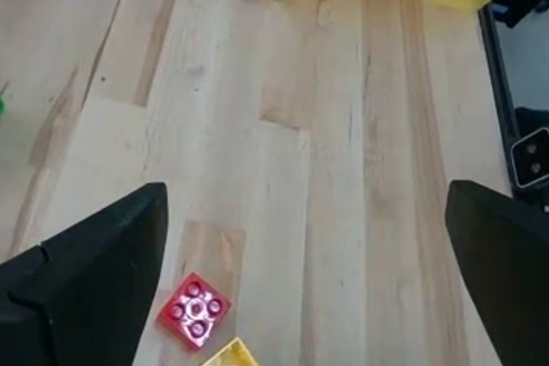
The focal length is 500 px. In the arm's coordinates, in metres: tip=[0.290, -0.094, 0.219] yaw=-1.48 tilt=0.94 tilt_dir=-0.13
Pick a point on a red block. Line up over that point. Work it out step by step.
Red block: at (196, 308)
Going straight down, the gripper lands at: (178, 338)
Offset right in the image ≈ 0.009 m
Offset up in the image ≈ 0.016 m
Image right, in the arm's axes = (cos(yaw), sin(yaw)) = (cos(-1.48), sin(-1.48)) = (0.091, -0.996)
Image up, in the arm's axes = (-sin(yaw), cos(yaw)) = (0.996, 0.091)
Move = offset right * image right + offset up * image up = 0.009 * (0.091, -0.996) + 0.016 * (0.996, 0.091) = (0.017, -0.008) m
New position = tip + move = (0.290, -0.094) + (0.017, -0.008) = (0.307, -0.102) m
Length of the move = sqrt(0.017^2 + (-0.008)^2) = 0.019 m
Lined up already (within 0.02 m)? 0.019 < 0.02, so yes
